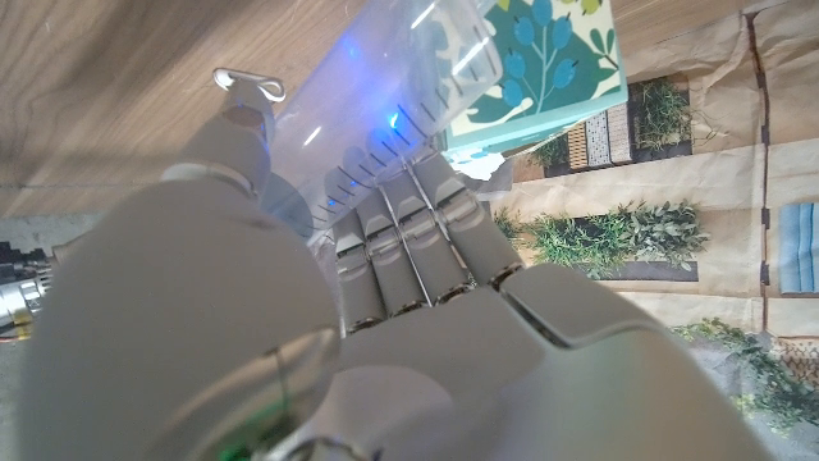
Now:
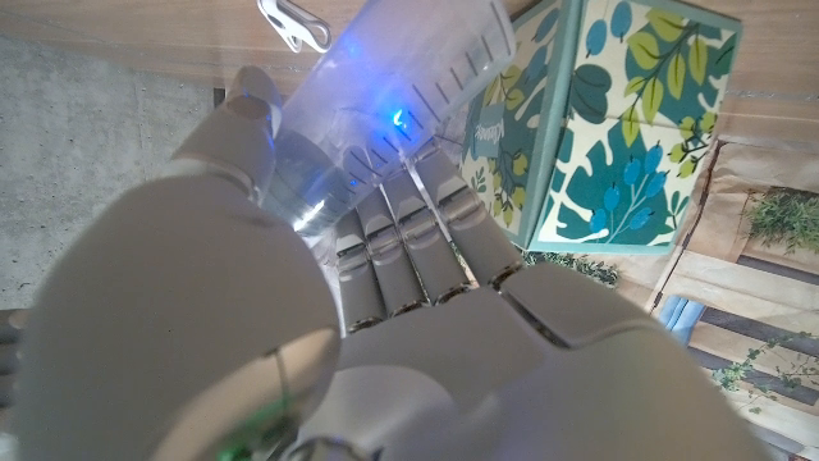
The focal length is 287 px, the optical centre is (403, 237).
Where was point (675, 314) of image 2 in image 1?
[803, 228]
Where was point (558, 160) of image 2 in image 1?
[438, 52]
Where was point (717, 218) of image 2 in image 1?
[793, 92]
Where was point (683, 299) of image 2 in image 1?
[805, 204]
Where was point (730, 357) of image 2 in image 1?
out of view
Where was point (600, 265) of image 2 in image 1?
[667, 207]
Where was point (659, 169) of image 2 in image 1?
[558, 17]
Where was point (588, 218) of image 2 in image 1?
[499, 94]
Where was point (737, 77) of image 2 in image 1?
out of view
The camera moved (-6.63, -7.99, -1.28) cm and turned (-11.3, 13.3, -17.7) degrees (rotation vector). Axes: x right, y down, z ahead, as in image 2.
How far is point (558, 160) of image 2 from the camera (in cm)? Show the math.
In image 1: (438, 52)
Lens distortion: small, but non-square pixels can throw off triangulation
Estimated depth ≈ 15.4 cm
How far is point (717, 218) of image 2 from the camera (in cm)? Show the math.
In image 1: (793, 92)
Lens distortion: small, but non-square pixels can throw off triangulation
Estimated depth ≈ 48.6 cm
